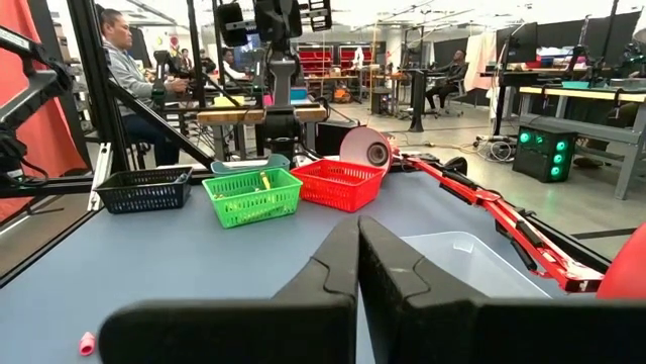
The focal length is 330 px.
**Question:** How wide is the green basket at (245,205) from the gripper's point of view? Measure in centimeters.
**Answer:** 14.0 centimeters

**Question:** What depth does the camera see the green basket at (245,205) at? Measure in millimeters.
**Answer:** 521 millimeters, roughly.

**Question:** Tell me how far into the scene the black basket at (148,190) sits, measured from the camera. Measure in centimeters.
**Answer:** Maybe 58.4 centimeters.

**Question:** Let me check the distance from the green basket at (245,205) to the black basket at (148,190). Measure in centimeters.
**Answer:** Estimated: 19.9 centimeters.

